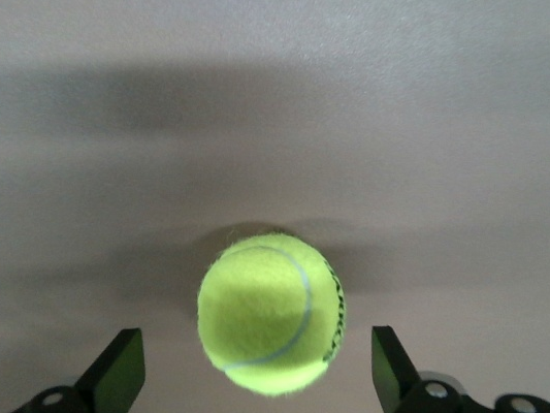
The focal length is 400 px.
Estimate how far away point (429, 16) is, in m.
0.174
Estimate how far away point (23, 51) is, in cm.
17.0
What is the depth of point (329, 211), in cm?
19.9
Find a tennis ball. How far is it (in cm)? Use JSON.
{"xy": [271, 306], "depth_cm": 15.2}
